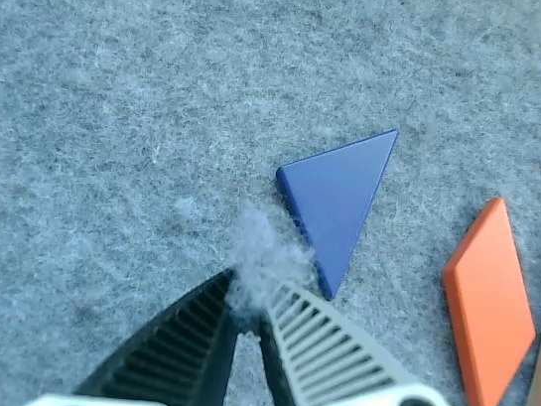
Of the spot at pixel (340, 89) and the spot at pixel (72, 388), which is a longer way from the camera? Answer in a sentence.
Depth comparison of the spot at pixel (340, 89) and the spot at pixel (72, 388): the farther is the spot at pixel (340, 89).

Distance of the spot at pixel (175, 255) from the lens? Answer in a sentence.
Measured from the camera, the spot at pixel (175, 255) is 142 mm away.

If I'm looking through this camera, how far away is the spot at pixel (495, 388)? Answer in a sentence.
The spot at pixel (495, 388) lies at roughly 138 mm from the camera.

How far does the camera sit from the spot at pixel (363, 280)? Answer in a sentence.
The z-distance from the camera to the spot at pixel (363, 280) is 148 mm.

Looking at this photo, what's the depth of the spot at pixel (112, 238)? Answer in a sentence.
The camera depth at the spot at pixel (112, 238) is 141 mm.

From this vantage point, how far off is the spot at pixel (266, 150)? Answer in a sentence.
The distance between the camera and the spot at pixel (266, 150) comes out to 154 mm.

